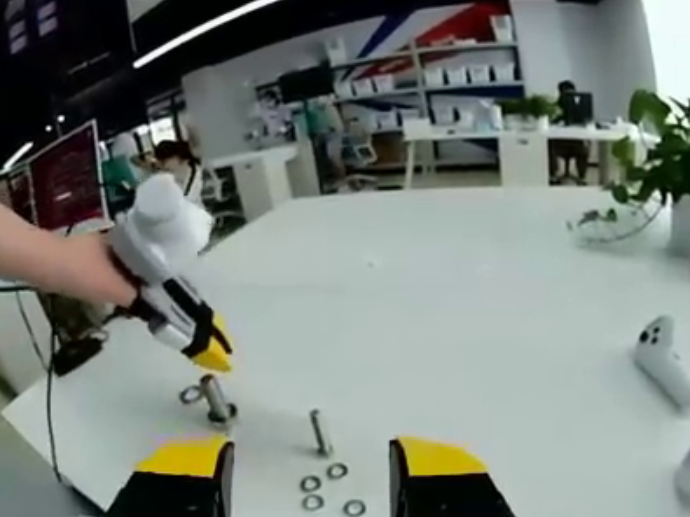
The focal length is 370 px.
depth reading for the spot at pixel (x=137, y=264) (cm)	26.4
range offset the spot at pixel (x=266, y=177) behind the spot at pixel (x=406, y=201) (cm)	245.4
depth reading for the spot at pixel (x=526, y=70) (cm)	417.2
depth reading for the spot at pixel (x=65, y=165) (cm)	69.2
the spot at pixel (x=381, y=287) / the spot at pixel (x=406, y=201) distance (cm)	54.7
